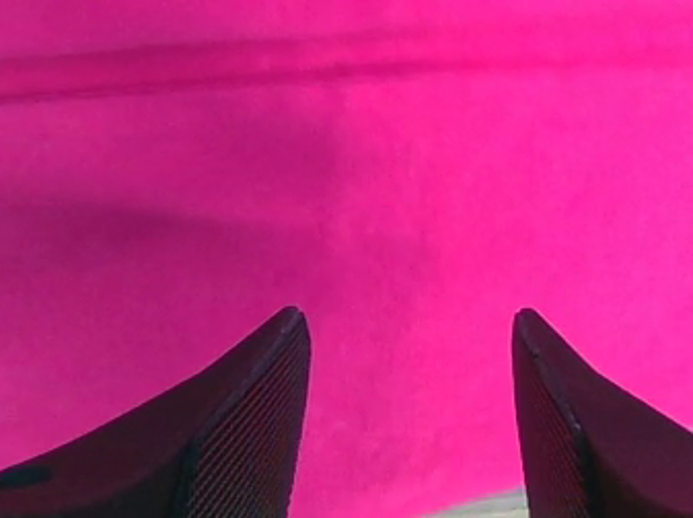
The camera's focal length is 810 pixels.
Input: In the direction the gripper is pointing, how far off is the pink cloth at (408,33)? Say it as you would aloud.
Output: Three inches.
